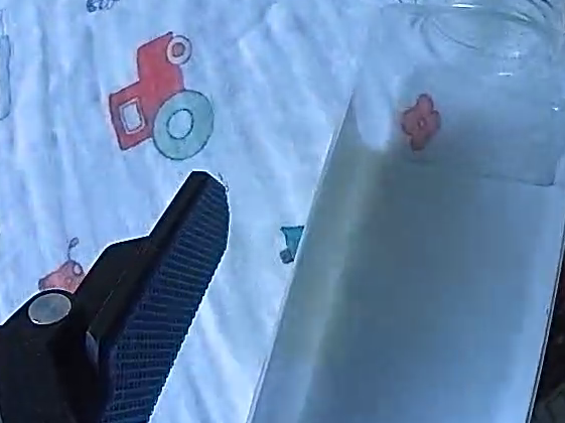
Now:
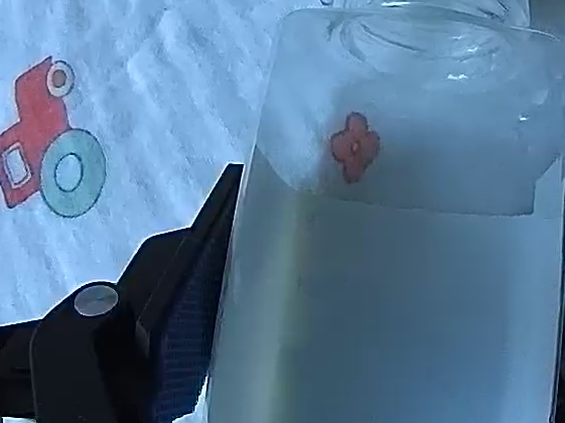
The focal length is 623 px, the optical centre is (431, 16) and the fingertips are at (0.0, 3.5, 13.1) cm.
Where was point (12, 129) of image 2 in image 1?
[131, 87]
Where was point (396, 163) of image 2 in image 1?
[451, 136]
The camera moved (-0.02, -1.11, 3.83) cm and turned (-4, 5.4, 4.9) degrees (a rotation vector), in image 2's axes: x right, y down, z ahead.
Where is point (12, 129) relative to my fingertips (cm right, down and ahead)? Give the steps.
Match in image 1: (131, 87)
Lens distortion: too large to triangulate
Estimated depth: about 13.7 cm
Right of the camera: about -11.2 cm
Down from the camera: about 3.0 cm
From the fingertips = (right, down, depth) - fingertips = (-11.2, 3.0, 13.7) - (0.0, 3.5, 13.1) = (-11.2, -0.5, 0.6) cm
Between the fingers? no
